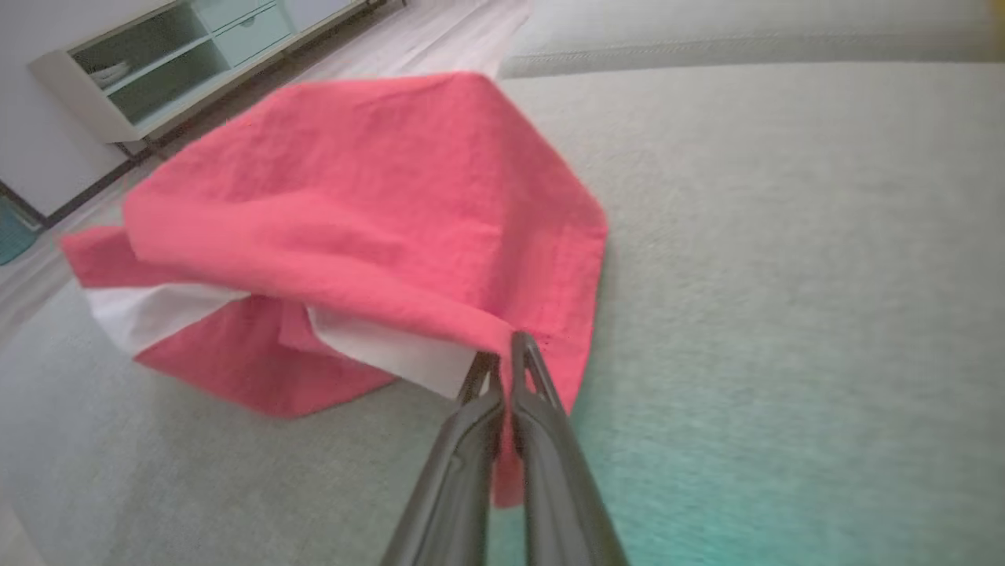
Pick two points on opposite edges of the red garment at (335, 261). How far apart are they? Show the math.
Physical size ≈ 12.5 cm
Edges: (330, 82), (339, 402)
Apparent size = √((339 − 330)² + (402 − 82)²) = 320 px
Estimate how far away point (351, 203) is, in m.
0.134
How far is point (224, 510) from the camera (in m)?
0.155
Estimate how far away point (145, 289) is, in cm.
14.5
